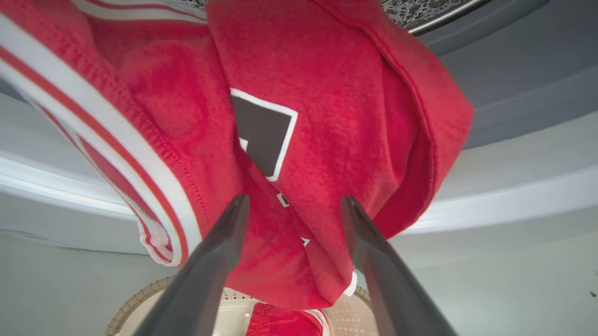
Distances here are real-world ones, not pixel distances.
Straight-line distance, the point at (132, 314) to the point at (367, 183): 24.8 centimetres.
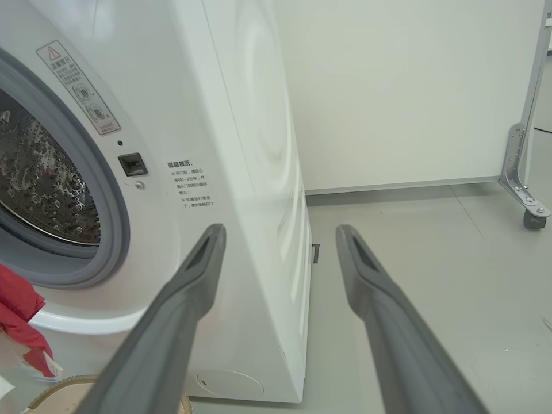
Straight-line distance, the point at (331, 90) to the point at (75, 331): 81.9 centimetres.
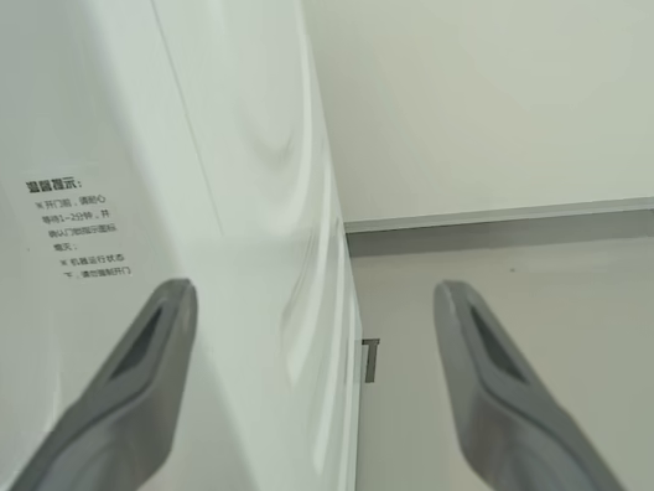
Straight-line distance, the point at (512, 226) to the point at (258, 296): 84.2 centimetres.
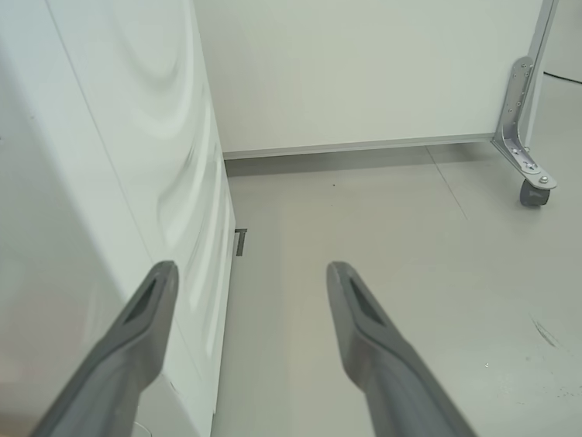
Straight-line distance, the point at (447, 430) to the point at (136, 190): 28.2 centimetres.
